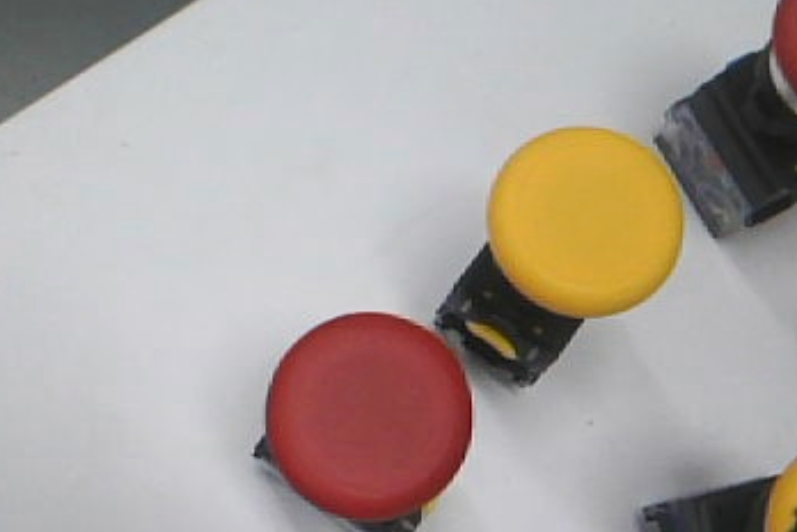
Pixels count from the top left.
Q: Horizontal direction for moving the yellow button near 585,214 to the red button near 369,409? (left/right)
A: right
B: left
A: B
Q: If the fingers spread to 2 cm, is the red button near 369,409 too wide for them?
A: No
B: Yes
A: B
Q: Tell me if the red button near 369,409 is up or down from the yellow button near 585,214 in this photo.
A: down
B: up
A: A
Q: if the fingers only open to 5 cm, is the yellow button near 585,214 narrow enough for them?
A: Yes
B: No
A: A
